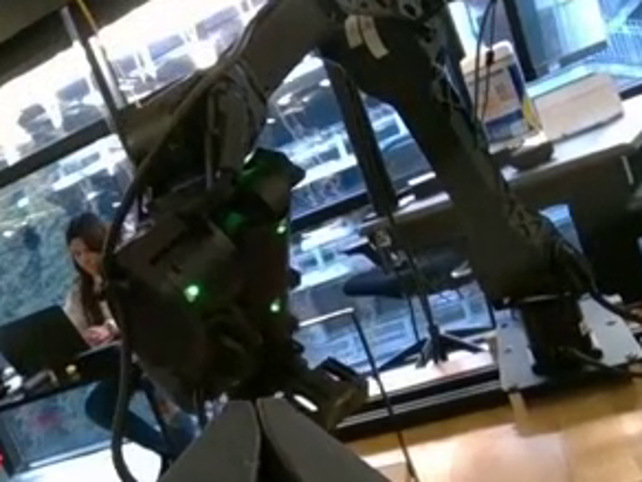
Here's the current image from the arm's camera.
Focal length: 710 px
depth to point [53, 56] (metres)	3.21
depth to point [133, 67] (metres)	3.25
point [618, 58] distance from viewpoint (metres)	3.09
point [482, 223] distance to camera (metres)	0.68
est. distance point [18, 368] to point [484, 364] (metres)	1.97
farther from lens, point [484, 364] or point [18, 368]	point [18, 368]
